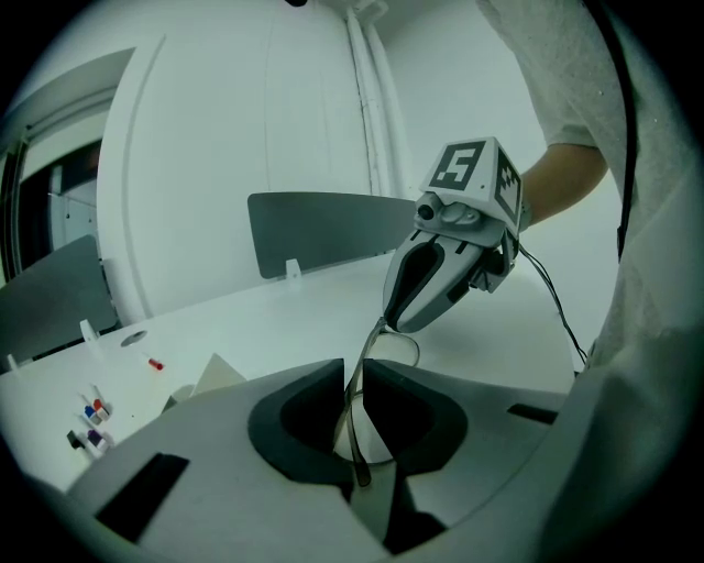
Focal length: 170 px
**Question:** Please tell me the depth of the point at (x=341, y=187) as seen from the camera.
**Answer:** 27.0 inches

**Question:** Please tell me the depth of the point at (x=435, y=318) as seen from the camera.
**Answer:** 5.7 inches

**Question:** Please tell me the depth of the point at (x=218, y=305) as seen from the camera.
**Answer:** 13.0 inches

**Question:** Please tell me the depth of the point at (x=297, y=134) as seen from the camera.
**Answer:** 20.3 inches

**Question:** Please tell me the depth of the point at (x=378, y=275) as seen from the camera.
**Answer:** 16.9 inches

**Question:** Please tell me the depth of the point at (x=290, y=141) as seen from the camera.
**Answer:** 20.0 inches

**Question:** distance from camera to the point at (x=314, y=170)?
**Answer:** 23.4 inches

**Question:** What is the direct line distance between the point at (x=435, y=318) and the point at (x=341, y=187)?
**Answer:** 28.2 inches

